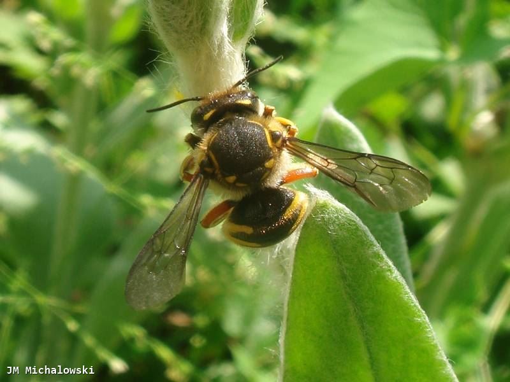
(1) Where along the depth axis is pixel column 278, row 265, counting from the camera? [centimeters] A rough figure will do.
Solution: It's roughly 7 centimeters from the lens.
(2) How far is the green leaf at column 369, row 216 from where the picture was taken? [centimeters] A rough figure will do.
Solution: The green leaf at column 369, row 216 sits about 7 centimeters away.
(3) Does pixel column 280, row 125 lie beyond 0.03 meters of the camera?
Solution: yep
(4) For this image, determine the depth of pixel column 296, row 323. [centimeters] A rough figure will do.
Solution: Around 6 centimeters.
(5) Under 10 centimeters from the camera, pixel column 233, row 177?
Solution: yep
